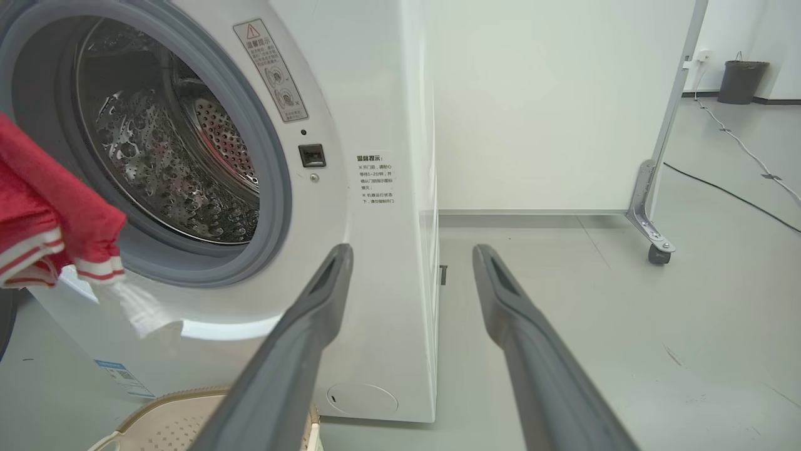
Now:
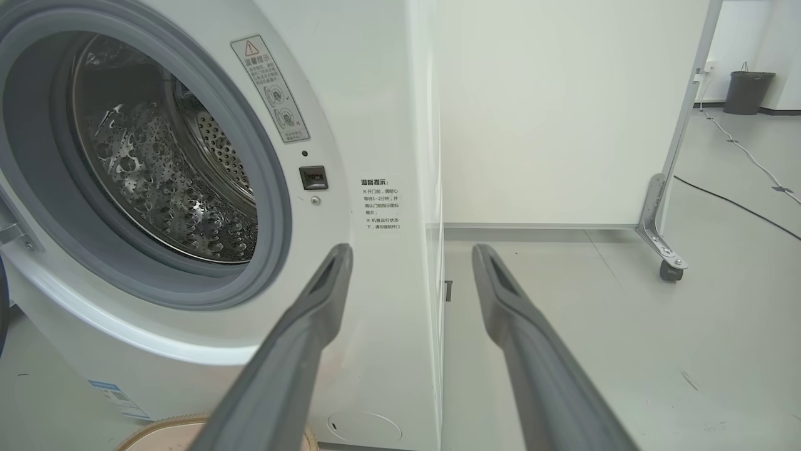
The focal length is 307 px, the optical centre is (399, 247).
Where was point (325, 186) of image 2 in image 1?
[323, 164]
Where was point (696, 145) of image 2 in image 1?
[689, 133]
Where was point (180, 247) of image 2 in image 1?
[182, 229]
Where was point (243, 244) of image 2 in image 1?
[242, 229]
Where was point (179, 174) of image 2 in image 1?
[178, 161]
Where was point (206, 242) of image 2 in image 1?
[206, 227]
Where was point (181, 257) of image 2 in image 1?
[184, 239]
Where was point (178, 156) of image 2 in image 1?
[177, 143]
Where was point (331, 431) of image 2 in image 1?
[331, 405]
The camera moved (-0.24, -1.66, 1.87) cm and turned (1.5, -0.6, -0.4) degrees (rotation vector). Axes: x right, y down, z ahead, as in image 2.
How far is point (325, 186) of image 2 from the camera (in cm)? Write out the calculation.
In image 1: (323, 164)
Lens distortion: small
Corrected for the turn = (323, 164) rotated by (-1.5, 0.6, 0.4) degrees = (327, 172)
Parallax in y = 172 - 186 = -14 px
Pixels from centre = 172 - 247 = -75 px
Depth = (focal length · move down - pixels from centre · move ahead) / parallax = (307 · (-1.66) - (-75) · 1.87) / (-14) = (-509.62 - (-140.25)) / (-14) = -369.37 / (-14) = 26.4 cm
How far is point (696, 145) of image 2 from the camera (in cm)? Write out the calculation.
In image 1: (689, 133)
Lens distortion: too large to triangulate
Depth by eye ≈ 167.8 cm
